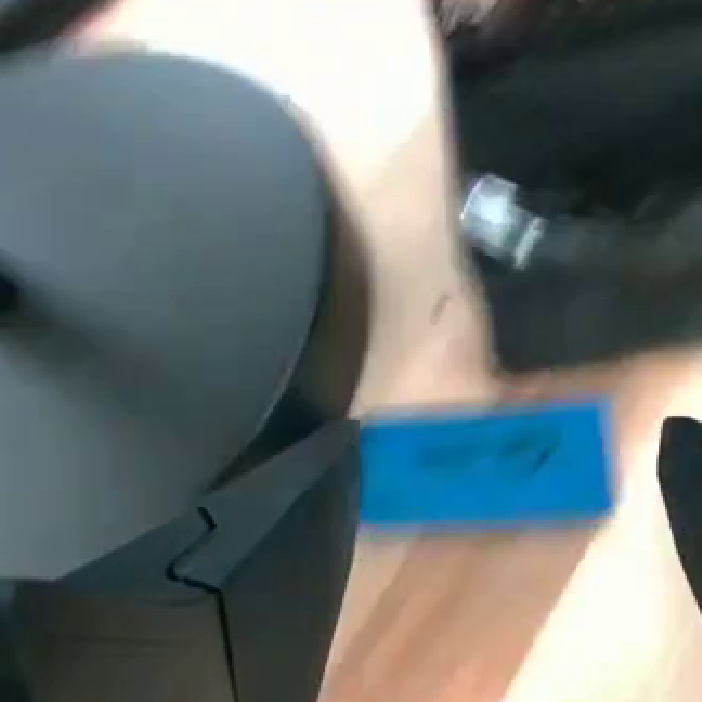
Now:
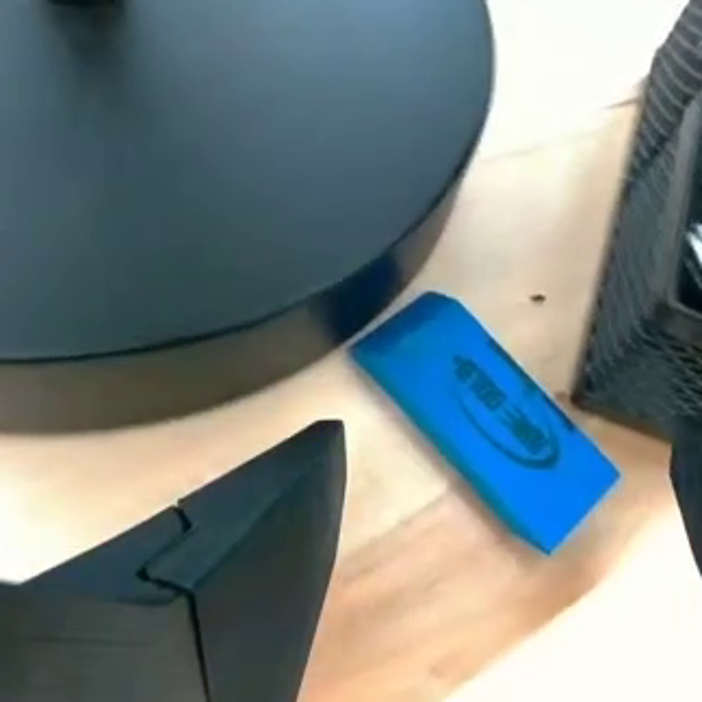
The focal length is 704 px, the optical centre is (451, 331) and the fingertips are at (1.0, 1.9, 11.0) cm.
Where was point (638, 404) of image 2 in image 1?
[558, 347]
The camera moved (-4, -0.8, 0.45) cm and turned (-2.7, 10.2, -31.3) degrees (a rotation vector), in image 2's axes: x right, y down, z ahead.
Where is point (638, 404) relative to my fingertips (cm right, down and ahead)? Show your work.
Match in image 1: (558, 347)
Lens distortion: small
With the camera's turn undone = (558, 347) rotated by (2.7, -10.2, 31.3) degrees = (423, 335)
Disparity in x = 423 - 638 = -215 px
Pixels from centre = 423 - 451 = -28 px
Depth = (focal length * move right - pixels from centre * move ahead) / disparity = (704 * (-4) - (-28) * 0.45) / (-215) = (-2816 - (-12.6)) / (-215) = -2803.4 / (-215) = 13.0 cm
Right of the camera = (x - centre x) * depth / focal length = (638 - 451) * 13.0 / 704 = 3.5 cm
Down from the camera = (y - centre y) * depth / focal length = (404 - 331) * 13.0 / 704 = 1.3 cm
From the fingertips = (right, down, depth) - fingertips = (3.5, 1.3, 13.0) - (1.0, 1.9, 11.0) = (2.5, -0.6, 2.0) cm
If I closed now, would that point be between the fingertips? no
